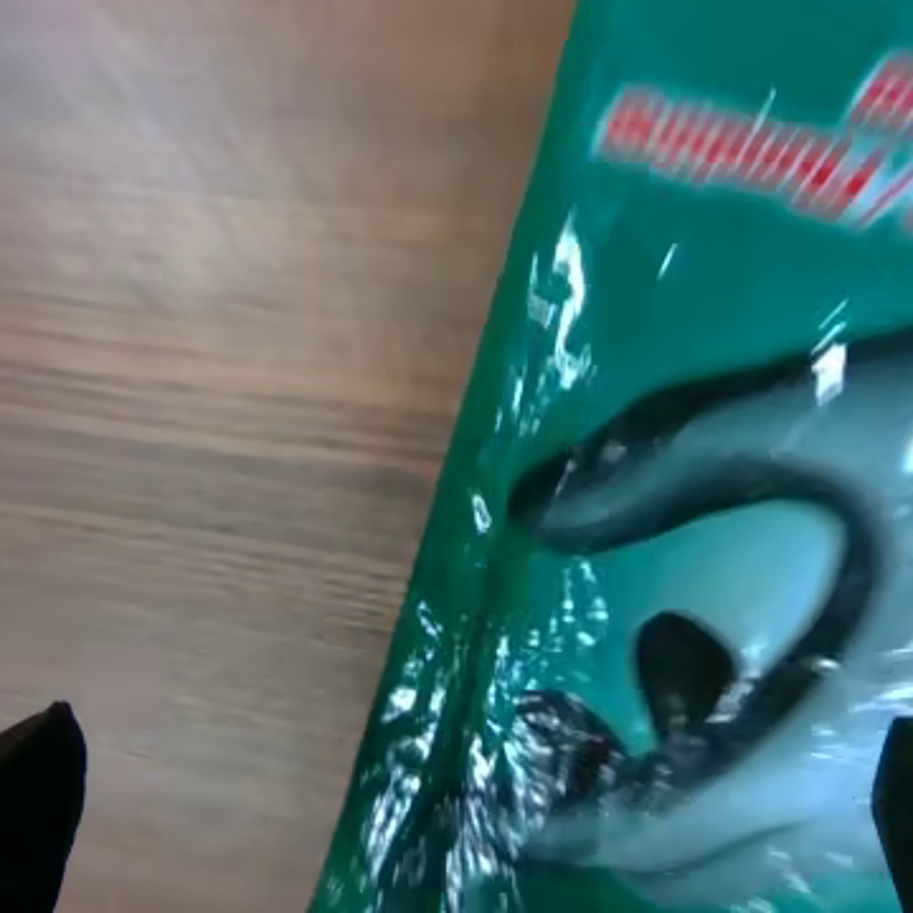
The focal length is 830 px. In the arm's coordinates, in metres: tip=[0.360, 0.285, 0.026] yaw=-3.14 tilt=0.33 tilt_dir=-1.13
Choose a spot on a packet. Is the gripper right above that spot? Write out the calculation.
Packet: pixel (868, 483)
Spot straight below the gripper: (508, 658)
Error right in the picture ≈ 0.051 m
Error up in the picture ≈ 0.029 m
Picture right, in the arm's axes = (cos(yaw), sin(yaw)) = (cos(-3.14), sin(-3.14)) = (-1.000, -0.002)
Picture up, in the arm's axes = (-sin(yaw), cos(yaw)) = (0.002, -1.000)
Move = error right · picture right + error up · picture up = 0.051 · (-1.000, -0.002) + 0.029 · (0.002, -1.000) = (-0.051, -0.029) m
Goal = tip + move = (0.360, 0.285) + (-0.051, -0.029) = (0.309, 0.256) m
Distance to move = √((-0.051)² + (-0.029)²) = 0.059 m
Lined up (within 0.02 m)? 0.059 ≥ 0.02, so no
